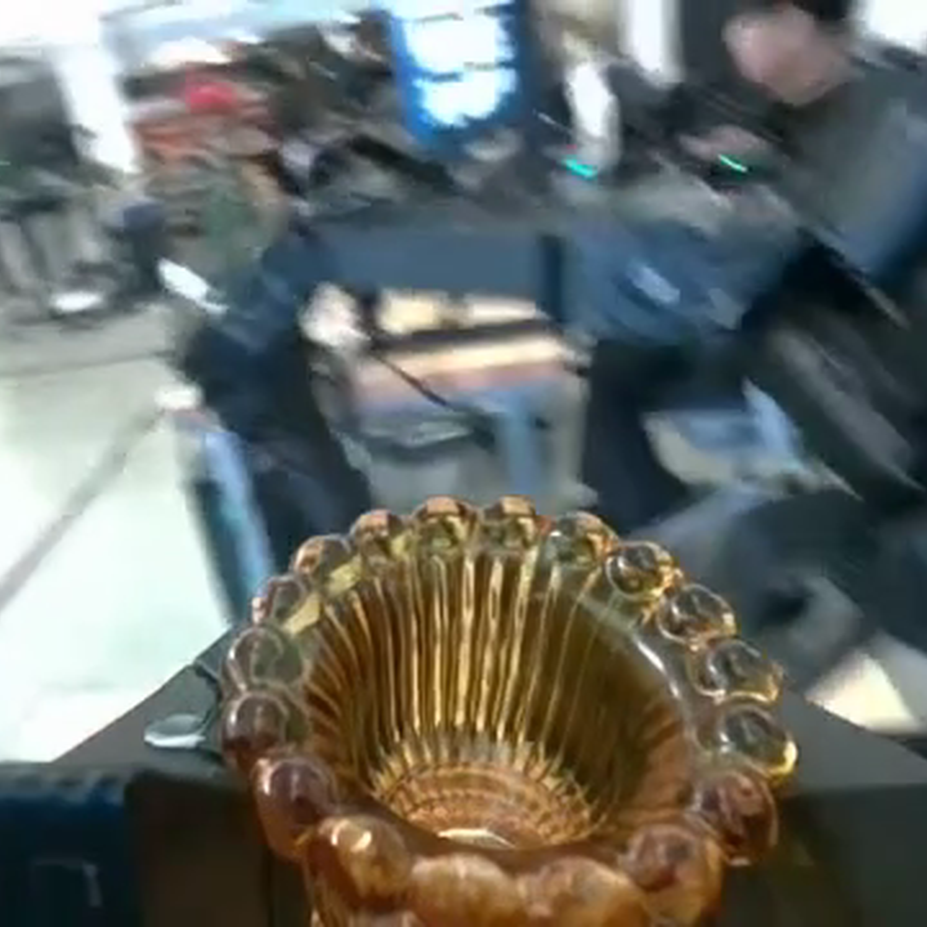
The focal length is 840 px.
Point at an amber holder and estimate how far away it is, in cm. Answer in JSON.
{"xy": [505, 693], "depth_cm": 8.6}
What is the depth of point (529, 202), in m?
0.38
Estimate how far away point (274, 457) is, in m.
0.50
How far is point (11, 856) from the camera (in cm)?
3.6
